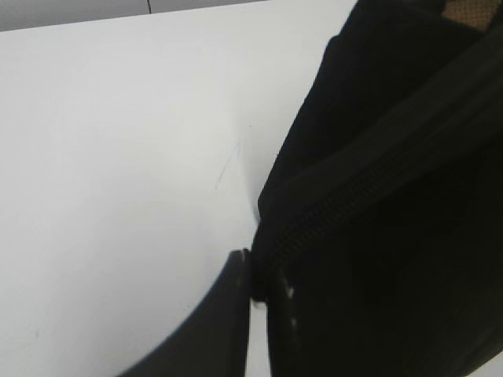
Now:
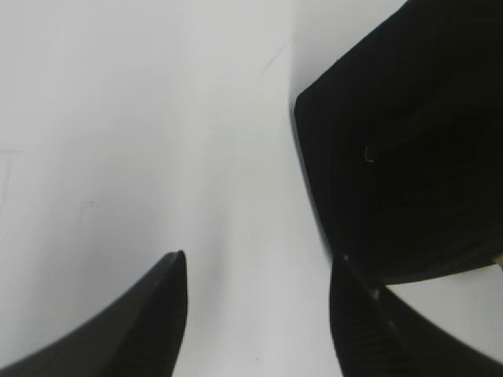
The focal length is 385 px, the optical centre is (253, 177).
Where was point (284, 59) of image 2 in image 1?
[214, 163]
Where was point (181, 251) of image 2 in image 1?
on the gripper
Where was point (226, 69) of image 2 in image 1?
[157, 194]
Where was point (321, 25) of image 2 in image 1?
[241, 121]
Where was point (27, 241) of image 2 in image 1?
out of view
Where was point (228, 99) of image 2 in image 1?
[167, 223]
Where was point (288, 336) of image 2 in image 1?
out of view
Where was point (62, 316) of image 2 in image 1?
out of view
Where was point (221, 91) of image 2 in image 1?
[157, 218]
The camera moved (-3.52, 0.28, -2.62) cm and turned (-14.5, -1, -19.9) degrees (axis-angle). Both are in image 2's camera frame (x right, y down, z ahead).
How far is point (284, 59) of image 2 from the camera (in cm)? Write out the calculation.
Match in image 1: (214, 163)
Lens distortion: small
Without the rotation = (214, 163) rotated by (14.5, 1, 19.9) degrees = (244, 52)
Parallax in x = 244 - 284 = -40 px
Pixels from centre = 244 - 253 = -9 px
Depth = (focal length * move right - pixels from centre * move ahead) / parallax = (385 * (-3.52) - (-9) * (-2.62)) / (-40) = (-1355.2 - 23.58) / (-40) = -1378.78 / (-40) = 34.5 cm
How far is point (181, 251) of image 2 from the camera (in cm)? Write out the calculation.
Match in image 1: it moves with the camera, so can't triangulate
Depth by eye ≈ 11.3 cm
